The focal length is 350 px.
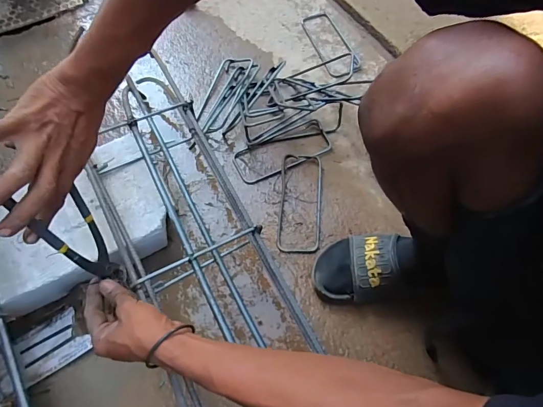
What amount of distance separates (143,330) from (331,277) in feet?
0.996

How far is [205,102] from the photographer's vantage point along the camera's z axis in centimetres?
74.4

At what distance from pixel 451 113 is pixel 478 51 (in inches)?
1.56

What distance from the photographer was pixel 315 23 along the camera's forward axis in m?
0.830

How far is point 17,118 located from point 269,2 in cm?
70.5

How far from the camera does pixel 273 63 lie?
0.773 meters

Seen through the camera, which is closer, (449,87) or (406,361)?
(449,87)

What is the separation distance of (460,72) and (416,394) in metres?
0.234

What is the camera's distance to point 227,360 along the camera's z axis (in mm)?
339

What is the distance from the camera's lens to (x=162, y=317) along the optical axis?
0.382 m

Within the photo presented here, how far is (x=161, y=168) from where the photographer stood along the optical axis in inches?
26.90

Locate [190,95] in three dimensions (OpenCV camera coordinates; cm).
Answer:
(-17.1, -22.8, 74.9)

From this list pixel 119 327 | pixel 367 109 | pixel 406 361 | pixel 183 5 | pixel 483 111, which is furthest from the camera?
pixel 406 361

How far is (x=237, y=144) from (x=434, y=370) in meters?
0.517

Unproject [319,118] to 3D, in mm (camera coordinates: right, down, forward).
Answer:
(100, -175, 731)

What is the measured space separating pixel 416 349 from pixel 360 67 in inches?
22.72

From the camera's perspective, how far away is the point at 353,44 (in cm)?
81.3

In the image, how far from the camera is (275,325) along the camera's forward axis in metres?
0.563

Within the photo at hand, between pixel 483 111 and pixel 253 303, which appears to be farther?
pixel 253 303

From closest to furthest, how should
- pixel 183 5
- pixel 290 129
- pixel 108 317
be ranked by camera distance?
pixel 183 5, pixel 108 317, pixel 290 129

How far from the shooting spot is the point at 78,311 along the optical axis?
0.564m

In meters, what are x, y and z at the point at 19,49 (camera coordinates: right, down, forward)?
(-0.569, -0.347, 0.799)
